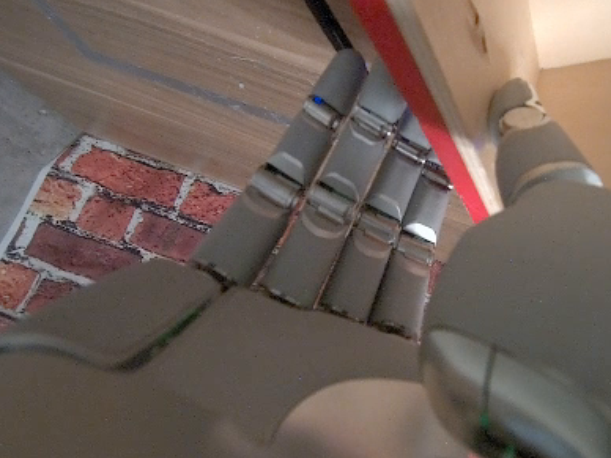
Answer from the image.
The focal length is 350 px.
How far back from the lens is the surface at column 82, row 5? Roughly is fine.
=> About 327 millimetres.
The surface at column 140, row 232 is less than 500 millimetres from camera, true?
=> nope
Determine whether the surface at column 40, row 151 is positioned farther from the camera than the surface at column 240, row 170.
=> yep
